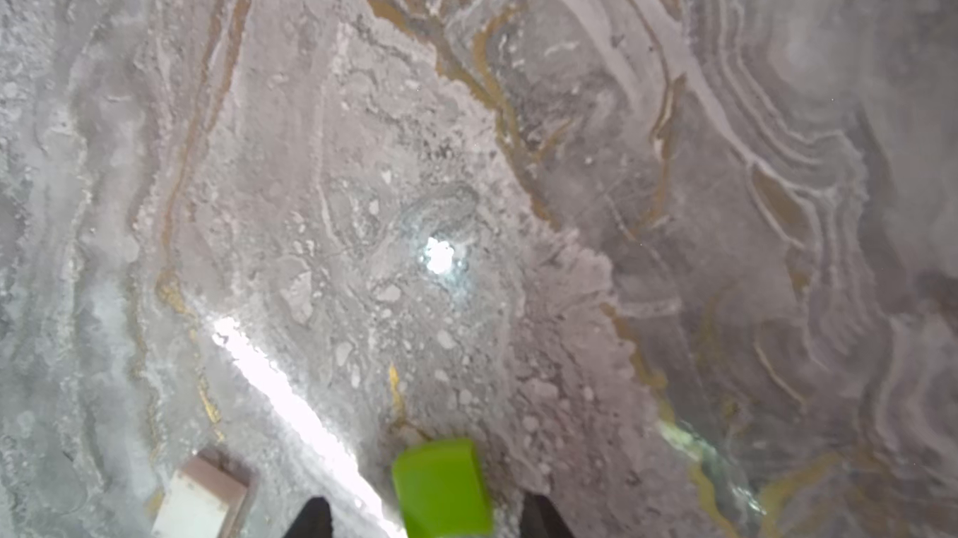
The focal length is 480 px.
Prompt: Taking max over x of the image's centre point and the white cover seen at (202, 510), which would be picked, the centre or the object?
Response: The centre

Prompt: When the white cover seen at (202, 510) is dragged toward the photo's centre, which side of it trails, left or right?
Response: Left

